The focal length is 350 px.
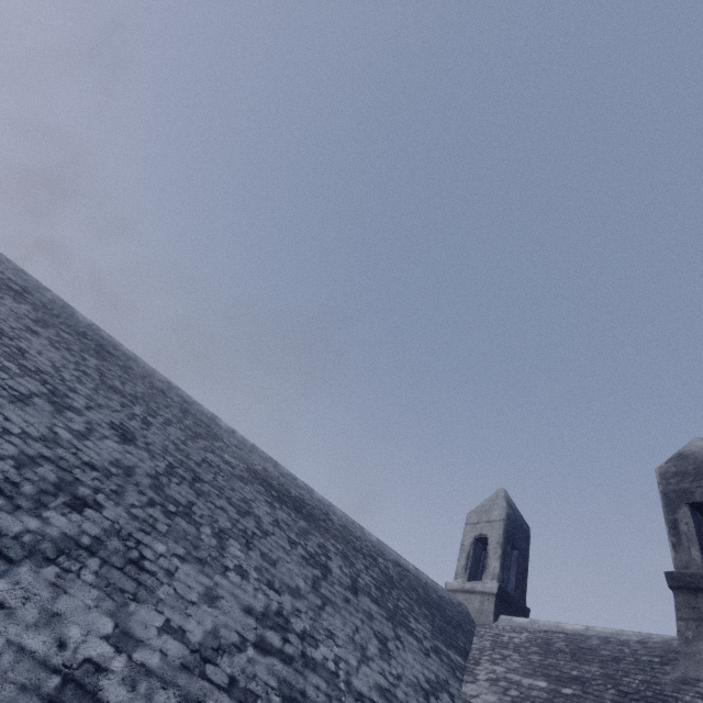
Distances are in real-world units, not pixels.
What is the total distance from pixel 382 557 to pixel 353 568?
173cm

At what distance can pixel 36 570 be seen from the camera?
10.6ft

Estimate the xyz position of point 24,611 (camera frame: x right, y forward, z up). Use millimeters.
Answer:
(-2715, 2920, -2158)

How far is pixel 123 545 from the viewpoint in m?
4.02

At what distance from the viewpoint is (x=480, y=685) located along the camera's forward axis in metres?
6.30

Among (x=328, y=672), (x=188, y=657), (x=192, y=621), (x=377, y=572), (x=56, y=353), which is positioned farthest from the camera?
(x=377, y=572)

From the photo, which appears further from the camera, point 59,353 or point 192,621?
point 59,353

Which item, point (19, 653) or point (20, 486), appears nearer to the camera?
point (19, 653)

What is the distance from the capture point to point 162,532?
4543 mm

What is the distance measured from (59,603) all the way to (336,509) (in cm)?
654

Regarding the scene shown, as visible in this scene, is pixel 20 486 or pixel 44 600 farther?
pixel 20 486

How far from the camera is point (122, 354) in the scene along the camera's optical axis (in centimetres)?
795

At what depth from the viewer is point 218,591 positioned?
440 cm

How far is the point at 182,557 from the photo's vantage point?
445 centimetres

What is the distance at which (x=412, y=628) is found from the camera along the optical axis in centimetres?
682

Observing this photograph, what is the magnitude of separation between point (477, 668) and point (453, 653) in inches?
19.0

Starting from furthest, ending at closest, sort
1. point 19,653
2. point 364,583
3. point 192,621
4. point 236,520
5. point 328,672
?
point 364,583 → point 236,520 → point 328,672 → point 192,621 → point 19,653

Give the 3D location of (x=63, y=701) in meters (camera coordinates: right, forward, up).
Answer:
(-2.17, 2.65, -2.63)

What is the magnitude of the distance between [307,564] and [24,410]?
16.0 ft

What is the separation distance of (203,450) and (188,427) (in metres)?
0.72

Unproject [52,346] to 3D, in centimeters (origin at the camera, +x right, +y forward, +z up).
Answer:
(-550, 646, 9)

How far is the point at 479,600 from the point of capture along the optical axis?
9586mm

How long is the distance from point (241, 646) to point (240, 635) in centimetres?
12
